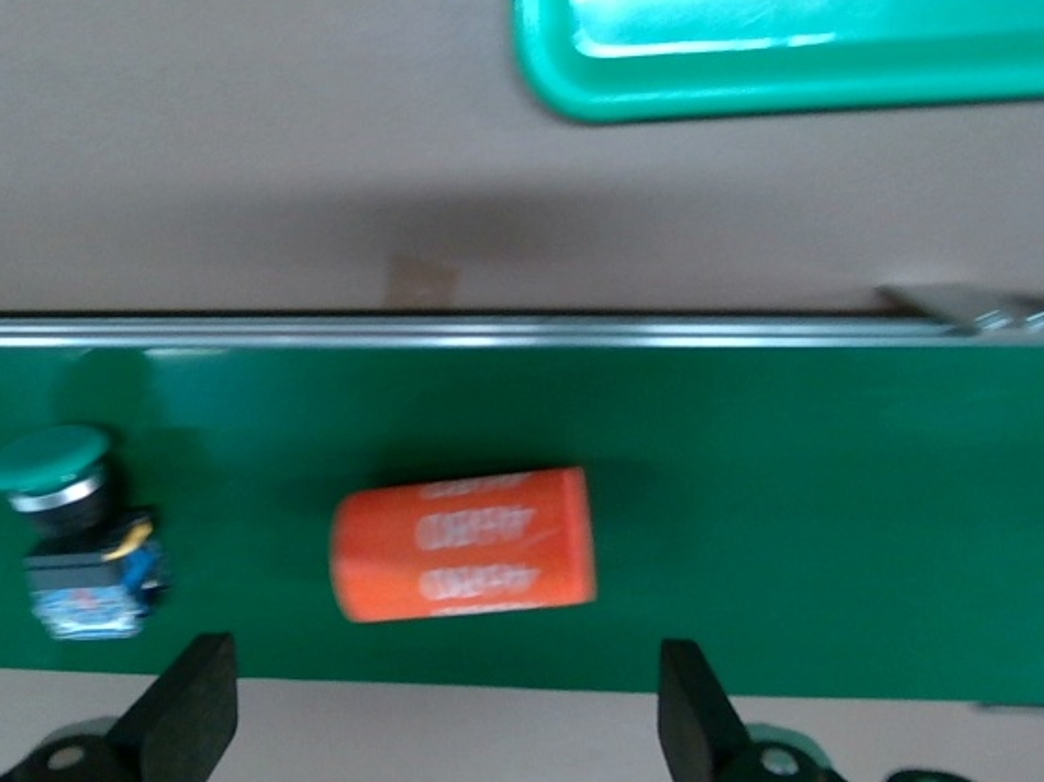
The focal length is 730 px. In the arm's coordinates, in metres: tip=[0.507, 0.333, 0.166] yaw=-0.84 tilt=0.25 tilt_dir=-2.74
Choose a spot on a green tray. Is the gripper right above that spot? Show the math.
Green tray: pixel (648, 28)
Going straight down, the gripper lands at: (487, 483)
Gap right in the picture ≈ 0.056 m
Gap up in the picture ≈ 0.146 m
Picture right, in the arm's axes = (cos(yaw), sin(yaw)) = (cos(-0.84), sin(-0.84)) = (0.667, -0.745)
Picture up, in the arm's axes = (-sin(yaw), cos(yaw)) = (0.745, 0.667)
Move = gap right × picture right + gap up × picture up = 0.056 × (0.667, -0.745) + 0.146 × (0.745, 0.667) = (0.146, 0.056) m
Goal = tip + move = (0.507, 0.333) + (0.146, 0.056) = (0.653, 0.389) m
Distance to move = √(0.146² + 0.056²) = 0.156 m
Lined up (within 0.02 m)? 0.156 ≥ 0.02, so no
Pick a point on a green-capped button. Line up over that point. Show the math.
Green-capped button: pixel (42, 461)
Going straight down, the gripper lands at: (487, 483)
Gap right in the picture ≈ -0.159 m
Gap up in the picture ≈ 0.004 m
Picture right, in the arm's axes = (cos(yaw), sin(yaw)) = (cos(-0.84), sin(-0.84)) = (0.667, -0.745)
Picture up, in the arm's axes = (-sin(yaw), cos(yaw)) = (0.745, 0.667)
Move = gap right × picture right + gap up × picture up = -0.159 × (0.667, -0.745) + 0.004 × (0.745, 0.667) = (-0.103, 0.121) m
Goal = tip + move = (0.507, 0.333) + (-0.103, 0.121) = (0.404, 0.454) m
Distance to move = √((-0.103)² + 0.121²) = 0.159 m
Lined up already (within 0.02 m)? 0.159 ≥ 0.02, so no
